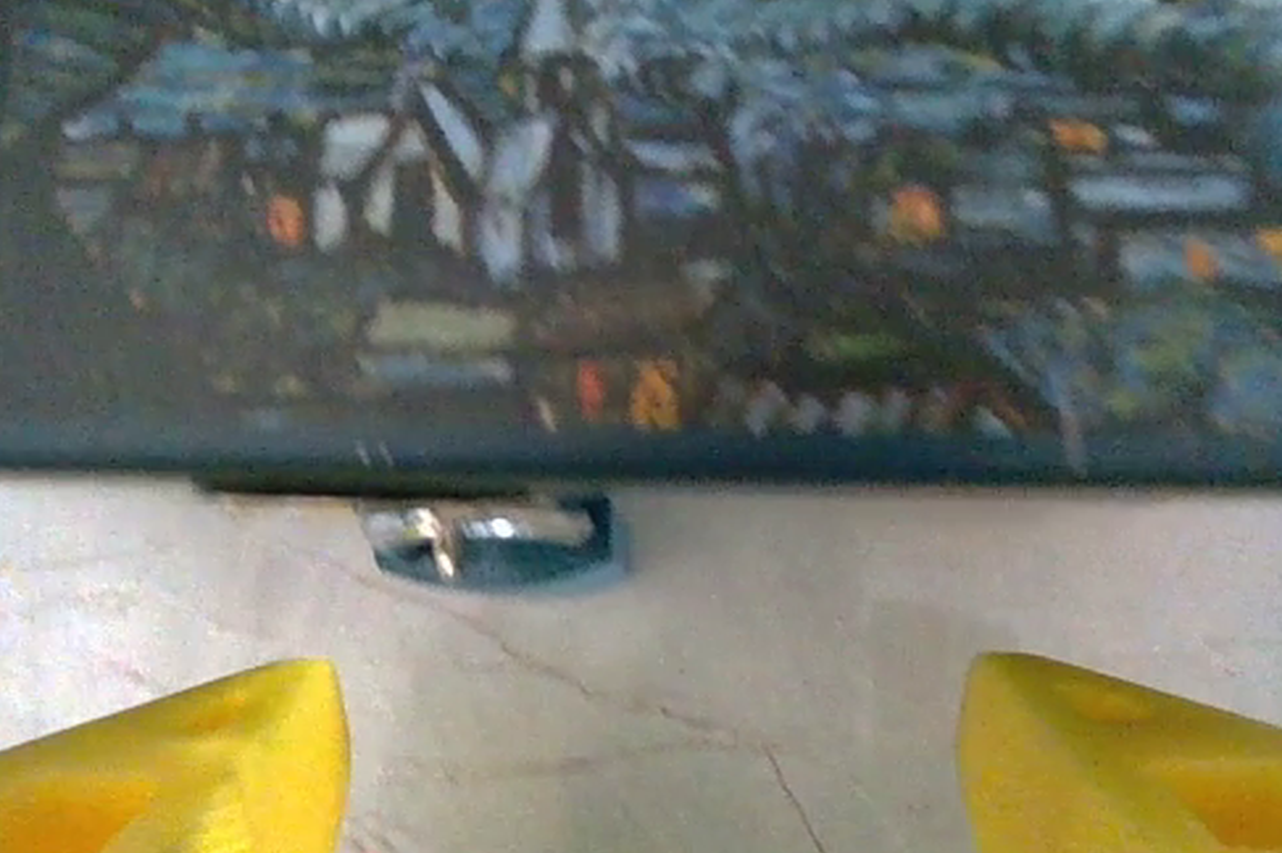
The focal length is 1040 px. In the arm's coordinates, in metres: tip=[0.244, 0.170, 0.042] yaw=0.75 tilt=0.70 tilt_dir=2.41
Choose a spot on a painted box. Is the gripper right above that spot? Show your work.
Painted box: at (396, 82)
Where the gripper would land: (670, 678)
Gap right in the image ≈ -0.010 m
Gap up in the image ≈ 0.039 m
Image right, in the arm's axes = (cos(yaw), sin(yaw)) = (cos(0.75), sin(0.75)) = (0.732, 0.682)
Image up, in the arm's axes = (-sin(yaw), cos(yaw)) = (-0.682, 0.732)
Move = gap right × image right + gap up × image up = -0.010 × (0.732, 0.682) + 0.039 × (-0.682, 0.732) = (-0.034, 0.022) m
Goal = tip + move = (0.244, 0.170) + (-0.034, 0.022) = (0.210, 0.192) m
Distance to move = √((-0.034)² + 0.022²) = 0.040 m
Lined up (within 0.02 m)? 0.040 ≥ 0.02, so no
